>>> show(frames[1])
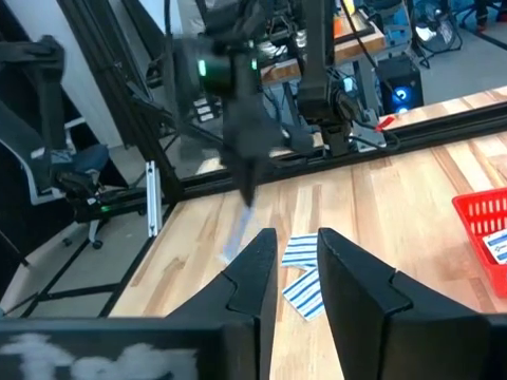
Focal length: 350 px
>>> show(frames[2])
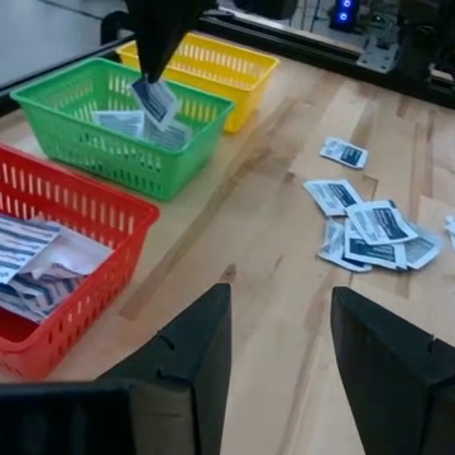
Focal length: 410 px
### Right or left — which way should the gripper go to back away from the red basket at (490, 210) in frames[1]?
Left.

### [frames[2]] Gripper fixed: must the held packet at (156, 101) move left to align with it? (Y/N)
N.

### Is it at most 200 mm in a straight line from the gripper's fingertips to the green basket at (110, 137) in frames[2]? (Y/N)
N.

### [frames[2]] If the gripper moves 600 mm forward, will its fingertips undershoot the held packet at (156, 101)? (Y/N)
N.

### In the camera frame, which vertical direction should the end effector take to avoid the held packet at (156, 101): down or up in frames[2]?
Down.

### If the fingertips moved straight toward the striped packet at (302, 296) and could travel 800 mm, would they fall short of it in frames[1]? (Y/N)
N.

